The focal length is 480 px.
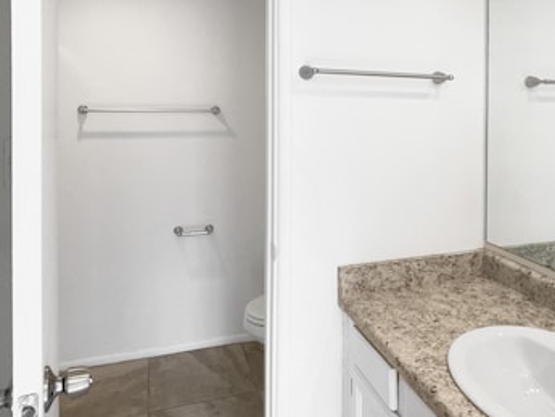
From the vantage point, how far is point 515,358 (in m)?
1.22

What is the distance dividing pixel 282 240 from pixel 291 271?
110mm

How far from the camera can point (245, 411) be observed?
2358 millimetres

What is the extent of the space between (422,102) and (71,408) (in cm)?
216

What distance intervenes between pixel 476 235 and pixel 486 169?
0.82 ft

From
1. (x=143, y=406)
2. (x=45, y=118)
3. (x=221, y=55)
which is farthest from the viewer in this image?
(x=221, y=55)

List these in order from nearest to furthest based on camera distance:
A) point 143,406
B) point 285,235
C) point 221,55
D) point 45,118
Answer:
1. point 45,118
2. point 285,235
3. point 143,406
4. point 221,55

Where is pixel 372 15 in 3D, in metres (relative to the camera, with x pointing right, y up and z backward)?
(0.32, 0.63, -1.59)

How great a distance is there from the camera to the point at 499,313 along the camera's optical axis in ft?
4.64

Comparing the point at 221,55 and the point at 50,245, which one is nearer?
the point at 50,245

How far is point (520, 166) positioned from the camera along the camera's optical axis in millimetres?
1633

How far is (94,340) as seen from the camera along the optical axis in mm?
2887

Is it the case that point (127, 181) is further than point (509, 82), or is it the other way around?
point (127, 181)

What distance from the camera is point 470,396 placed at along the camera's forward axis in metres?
0.95

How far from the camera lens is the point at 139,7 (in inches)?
109

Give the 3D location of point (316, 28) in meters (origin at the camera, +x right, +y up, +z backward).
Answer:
(0.13, 0.57, -1.55)

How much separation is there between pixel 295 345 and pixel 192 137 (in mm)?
1663

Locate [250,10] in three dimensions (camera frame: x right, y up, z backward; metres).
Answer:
(-0.14, 1.15, -2.92)

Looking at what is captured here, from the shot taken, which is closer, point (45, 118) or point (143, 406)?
point (45, 118)

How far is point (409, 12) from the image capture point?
162 cm

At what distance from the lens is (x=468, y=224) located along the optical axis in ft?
5.73

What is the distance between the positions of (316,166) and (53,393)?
0.99 meters

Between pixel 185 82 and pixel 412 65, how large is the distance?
160cm
